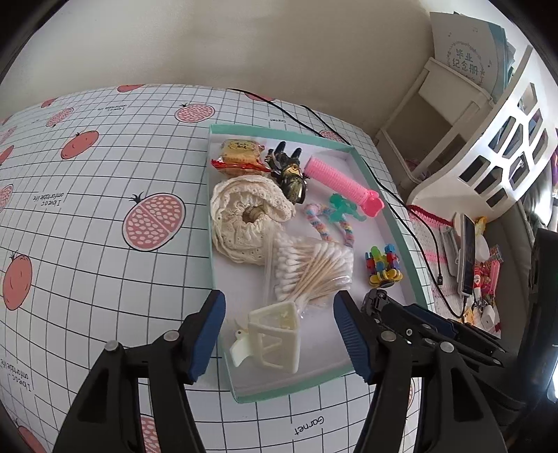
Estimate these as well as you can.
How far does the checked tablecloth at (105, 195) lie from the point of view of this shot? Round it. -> Approximately 0.18 metres
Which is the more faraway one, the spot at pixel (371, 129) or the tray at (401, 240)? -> The spot at pixel (371, 129)
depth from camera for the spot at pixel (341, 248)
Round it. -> Approximately 0.18 metres
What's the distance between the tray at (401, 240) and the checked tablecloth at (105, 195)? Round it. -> Approximately 0.36 metres
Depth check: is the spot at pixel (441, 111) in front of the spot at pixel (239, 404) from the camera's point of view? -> Nope
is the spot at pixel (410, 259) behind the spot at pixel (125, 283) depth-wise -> Yep
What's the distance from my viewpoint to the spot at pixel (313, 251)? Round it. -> Approximately 0.18 metres
